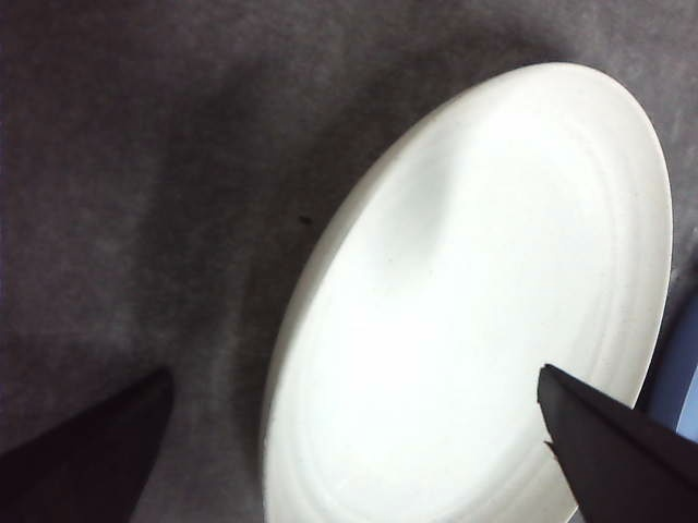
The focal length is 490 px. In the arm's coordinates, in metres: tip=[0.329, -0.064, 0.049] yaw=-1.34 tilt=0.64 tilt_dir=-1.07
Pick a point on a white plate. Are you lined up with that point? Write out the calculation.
White plate: pixel (470, 306)
Spot straight below the gripper: (310, 351)
Gap right in the image: about 0.070 m
Gap up in the image: about 0.000 m
Image right, in the arm's axes = (cos(yaw), sin(yaw)) = (cos(-1.34), sin(-1.34)) = (0.229, -0.973)
Image up, in the arm's axes = (-sin(yaw), cos(yaw)) = (0.973, 0.229)
Move = gap right * image right + gap up * image up = 0.070 * (0.229, -0.973) + 0.000 * (0.973, 0.229) = (0.016, -0.068) m
New position = tip + move = (0.329, -0.064) + (0.016, -0.068) = (0.345, -0.132) m
Length of the move = sqrt(0.016^2 + (-0.068)^2) = 0.070 m
Lined up (within 0.02 m)? 0.070 >= 0.02, so no
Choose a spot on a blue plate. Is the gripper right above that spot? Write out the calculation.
Blue plate: pixel (681, 371)
Spot straight below the gripper: (310, 351)
Gap right in the image: about 0.245 m
Gap up in the image: about -0.069 m
Image right, in the arm's axes = (cos(yaw), sin(yaw)) = (cos(-1.34), sin(-1.34)) = (0.229, -0.973)
Image up, in the arm's axes = (-sin(yaw), cos(yaw)) = (0.973, 0.229)
Move = gap right * image right + gap up * image up = 0.245 * (0.229, -0.973) + (-0.069) * (0.973, 0.229) = (-0.011, -0.254) m
New position = tip + move = (0.329, -0.064) + (-0.011, -0.254) = (0.318, -0.318) m
Length of the move = sqrt((-0.011)^2 + (-0.254)^2) = 0.254 m
Lined up (within 0.02 m)? 0.254 >= 0.02, so no
